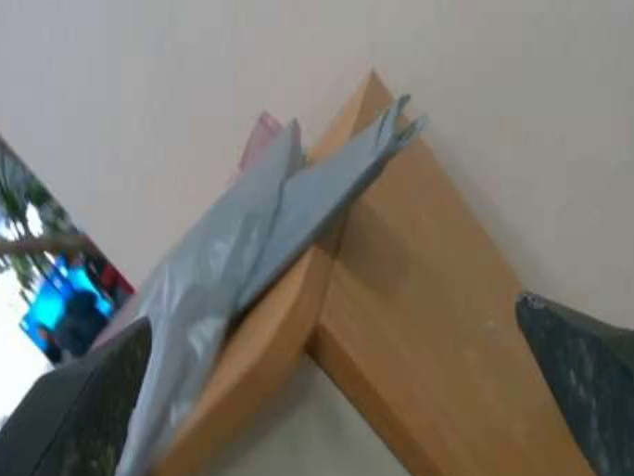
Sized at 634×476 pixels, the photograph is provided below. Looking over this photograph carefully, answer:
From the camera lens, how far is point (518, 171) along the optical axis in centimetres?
51.3

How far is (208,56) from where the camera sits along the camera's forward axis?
0.53m

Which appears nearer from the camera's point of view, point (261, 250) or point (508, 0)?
point (261, 250)

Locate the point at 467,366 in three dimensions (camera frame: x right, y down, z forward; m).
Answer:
(0.100, 0.064, 0.302)

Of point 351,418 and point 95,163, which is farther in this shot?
point 95,163

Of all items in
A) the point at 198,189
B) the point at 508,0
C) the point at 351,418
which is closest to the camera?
the point at 351,418

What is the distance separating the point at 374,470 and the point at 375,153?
118 mm

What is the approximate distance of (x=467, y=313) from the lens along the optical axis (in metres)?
0.35

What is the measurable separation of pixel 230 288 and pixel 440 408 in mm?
124

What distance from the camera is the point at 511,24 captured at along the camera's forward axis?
18.35 inches

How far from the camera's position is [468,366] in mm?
302

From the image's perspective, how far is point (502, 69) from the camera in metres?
0.48

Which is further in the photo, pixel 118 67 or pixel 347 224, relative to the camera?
pixel 118 67

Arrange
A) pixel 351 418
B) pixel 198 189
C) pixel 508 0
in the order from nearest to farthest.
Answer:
1. pixel 351 418
2. pixel 508 0
3. pixel 198 189

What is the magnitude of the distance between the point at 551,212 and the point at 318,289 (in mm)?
412

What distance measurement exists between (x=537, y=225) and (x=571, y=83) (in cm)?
12.1

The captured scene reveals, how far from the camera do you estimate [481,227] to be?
525 millimetres

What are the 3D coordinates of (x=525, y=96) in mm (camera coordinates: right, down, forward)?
(217, -111, 486)

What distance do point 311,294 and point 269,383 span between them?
35 mm

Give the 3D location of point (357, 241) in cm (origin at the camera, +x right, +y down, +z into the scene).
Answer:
(2.3, 0.2, 26.6)

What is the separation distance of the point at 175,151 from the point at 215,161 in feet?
0.18

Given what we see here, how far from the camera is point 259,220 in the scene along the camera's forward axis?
0.801 feet

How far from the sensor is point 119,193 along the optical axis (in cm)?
61.6
